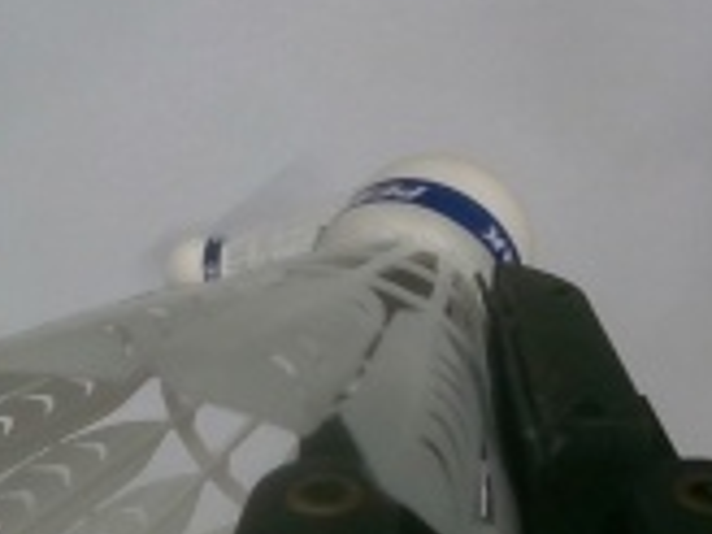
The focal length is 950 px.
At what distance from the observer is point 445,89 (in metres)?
0.455

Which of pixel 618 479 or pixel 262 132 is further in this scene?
pixel 262 132

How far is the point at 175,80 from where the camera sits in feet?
1.383

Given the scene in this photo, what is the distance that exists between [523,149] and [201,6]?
165mm

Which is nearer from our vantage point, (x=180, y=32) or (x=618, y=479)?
(x=618, y=479)

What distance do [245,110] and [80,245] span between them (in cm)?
9.6

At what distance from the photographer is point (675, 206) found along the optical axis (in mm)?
461

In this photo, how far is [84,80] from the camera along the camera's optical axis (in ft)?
1.347

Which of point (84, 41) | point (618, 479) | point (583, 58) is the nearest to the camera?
point (618, 479)

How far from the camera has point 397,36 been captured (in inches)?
18.09

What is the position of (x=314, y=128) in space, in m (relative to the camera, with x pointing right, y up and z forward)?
(-0.019, 0.063, 0.430)

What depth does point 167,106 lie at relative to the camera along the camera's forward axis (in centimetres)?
41.6

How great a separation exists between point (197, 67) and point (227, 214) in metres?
0.073

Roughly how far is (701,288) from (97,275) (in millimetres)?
276

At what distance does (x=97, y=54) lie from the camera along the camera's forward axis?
0.417m

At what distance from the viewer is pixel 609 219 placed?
0.449 m

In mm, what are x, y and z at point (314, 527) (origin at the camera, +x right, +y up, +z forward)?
(-3, -19, 70)

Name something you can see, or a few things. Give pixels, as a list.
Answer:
- held shuttlecock (388, 332)
